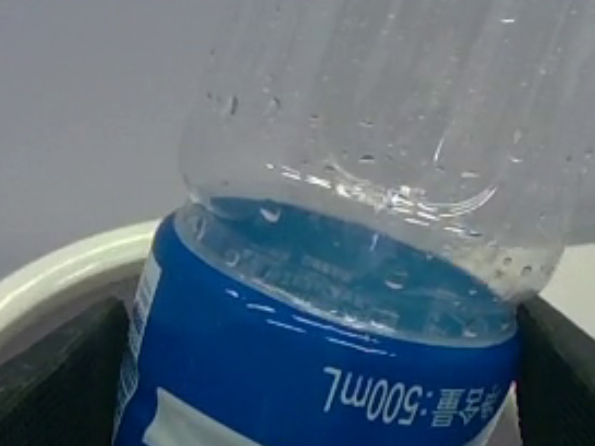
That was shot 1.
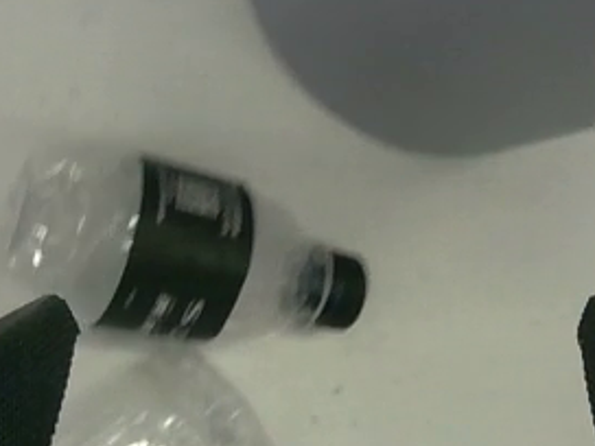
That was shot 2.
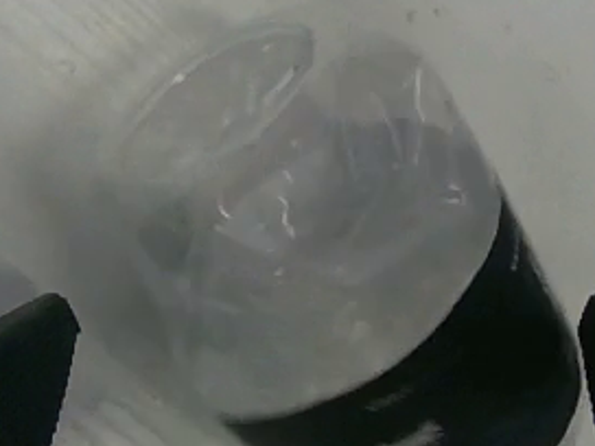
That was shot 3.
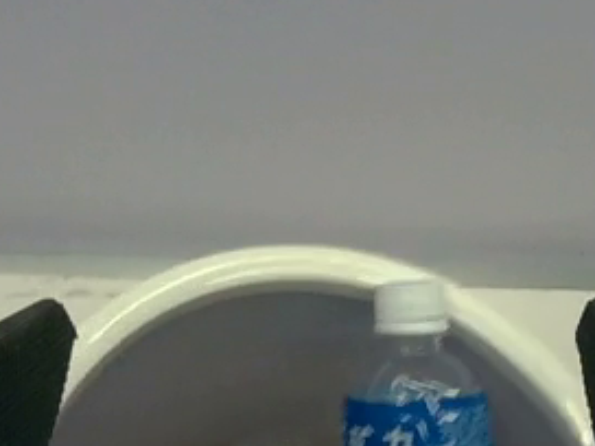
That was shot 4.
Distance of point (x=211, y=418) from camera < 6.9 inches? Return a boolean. False
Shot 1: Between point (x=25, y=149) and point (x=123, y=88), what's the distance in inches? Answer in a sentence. They're about 3.2 inches apart.
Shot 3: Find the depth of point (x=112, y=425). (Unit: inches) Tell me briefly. About 6.8 inches.
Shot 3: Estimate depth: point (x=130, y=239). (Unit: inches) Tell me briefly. Maybe 6.7 inches.
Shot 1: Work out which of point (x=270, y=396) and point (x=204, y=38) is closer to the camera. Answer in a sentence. Pretty sure it's point (x=270, y=396).
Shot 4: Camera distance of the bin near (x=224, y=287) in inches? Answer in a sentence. I'd estimate 14.3 inches.
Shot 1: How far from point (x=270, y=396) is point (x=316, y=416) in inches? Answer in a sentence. My estimate is 0.3 inches.
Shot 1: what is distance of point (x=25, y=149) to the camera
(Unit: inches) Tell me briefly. Roughly 23.5 inches.
